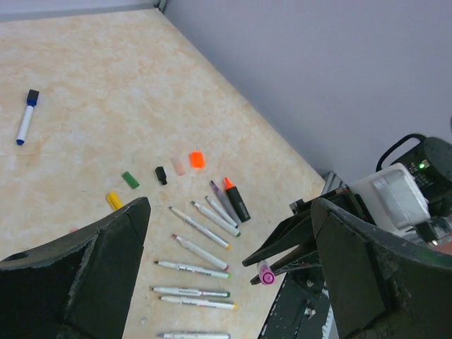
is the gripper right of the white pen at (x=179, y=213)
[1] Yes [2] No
1
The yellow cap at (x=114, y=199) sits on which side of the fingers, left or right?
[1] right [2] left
2
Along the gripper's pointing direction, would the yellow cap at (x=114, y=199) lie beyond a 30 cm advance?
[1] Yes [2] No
2
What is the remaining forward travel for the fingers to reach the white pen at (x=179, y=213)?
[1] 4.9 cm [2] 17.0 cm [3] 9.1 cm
2
